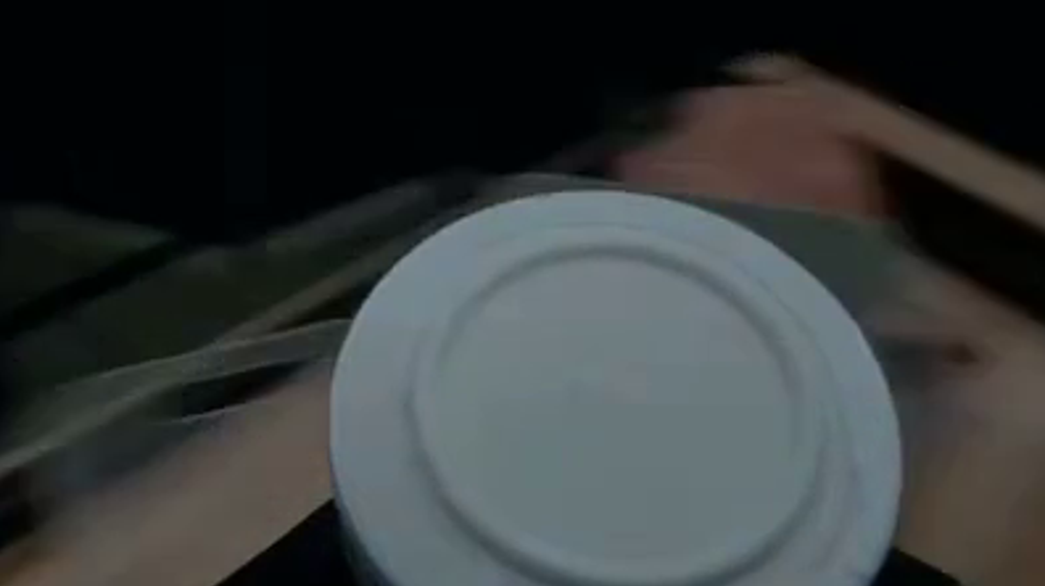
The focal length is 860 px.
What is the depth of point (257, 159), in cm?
157.3
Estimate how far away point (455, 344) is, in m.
0.07
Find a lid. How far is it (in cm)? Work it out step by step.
Location: (616, 434)
Opposite edges: (333, 403), (898, 483)
Apparent span = sqrt((898 - 333)**2 + (483 - 403)**2) = 571 px
Actual span ~ 4.7 cm
Distance from the camera = focal length * actual span / apparent span = 860 * 4.7 / 571 = 7.1 cm
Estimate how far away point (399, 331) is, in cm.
7.4
